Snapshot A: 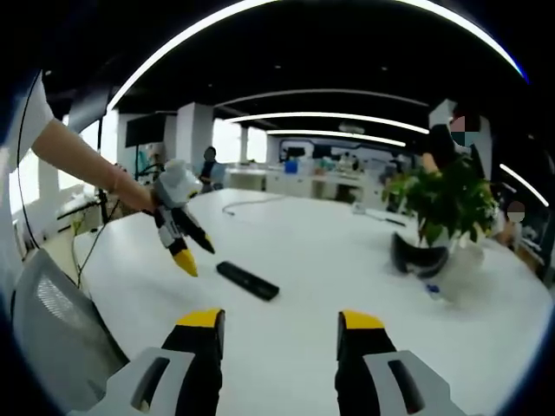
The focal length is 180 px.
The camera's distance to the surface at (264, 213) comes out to 2.6 ft.
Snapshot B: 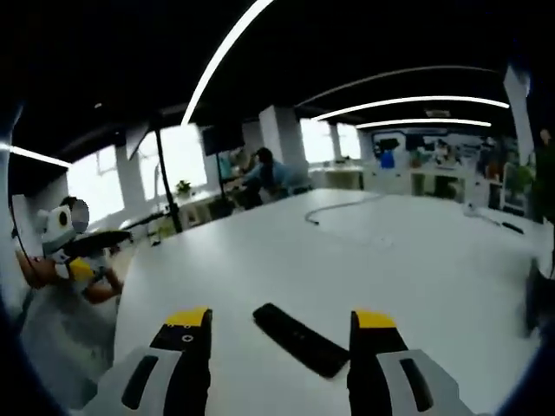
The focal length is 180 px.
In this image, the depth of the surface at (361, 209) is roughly 2.2 ft.
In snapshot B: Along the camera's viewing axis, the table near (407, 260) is 1.0 ft out.
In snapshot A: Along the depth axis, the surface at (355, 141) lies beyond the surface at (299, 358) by 14.2 ft.
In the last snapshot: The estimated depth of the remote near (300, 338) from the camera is 0.6 ft.
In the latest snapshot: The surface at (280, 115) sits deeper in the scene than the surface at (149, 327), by 10.1 ft.
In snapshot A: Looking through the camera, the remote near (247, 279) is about 1.1 ft away.
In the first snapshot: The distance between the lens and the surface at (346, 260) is 1.5 ft.
